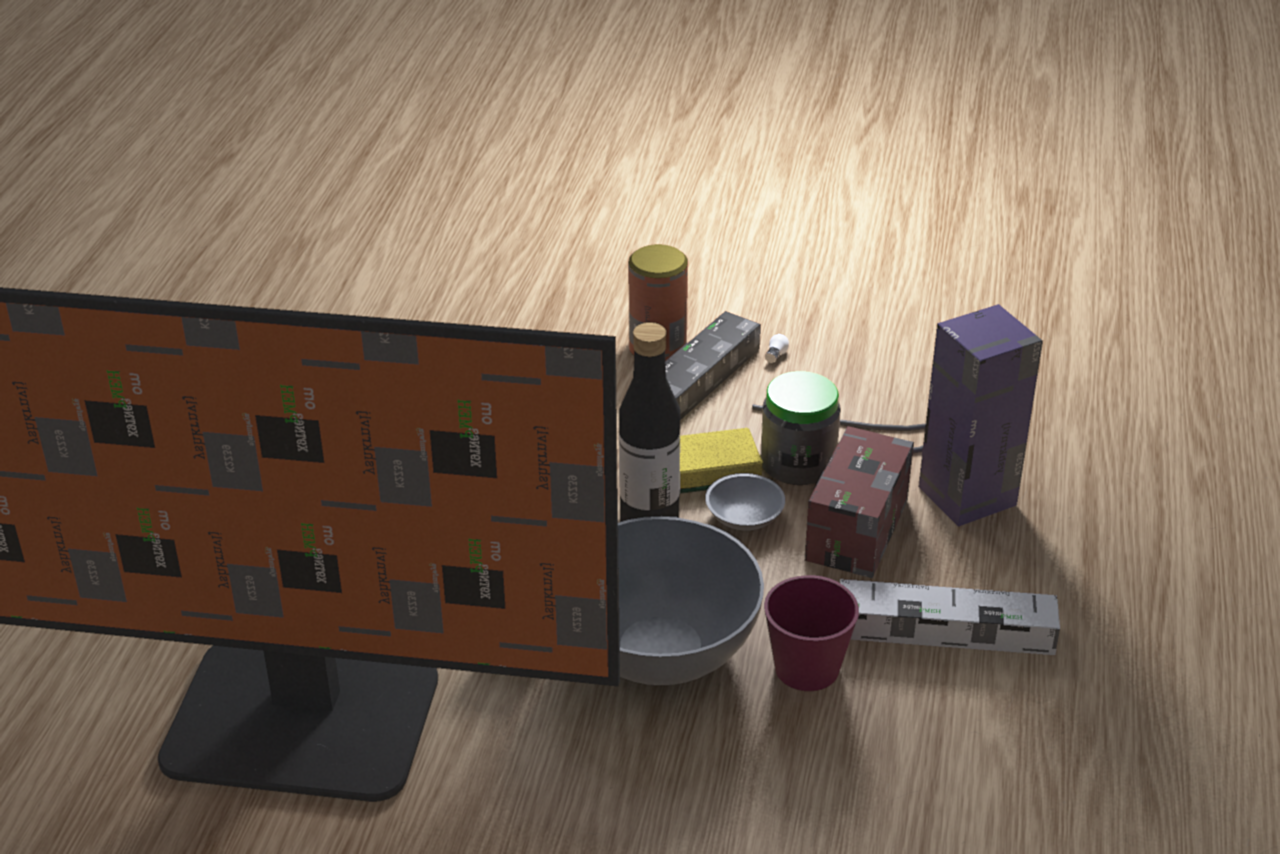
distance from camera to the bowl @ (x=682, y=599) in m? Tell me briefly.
Depth: 1.75 metres.

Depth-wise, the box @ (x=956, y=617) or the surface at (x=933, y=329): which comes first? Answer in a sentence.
The box @ (x=956, y=617) is in front.

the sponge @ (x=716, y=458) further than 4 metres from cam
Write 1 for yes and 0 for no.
0

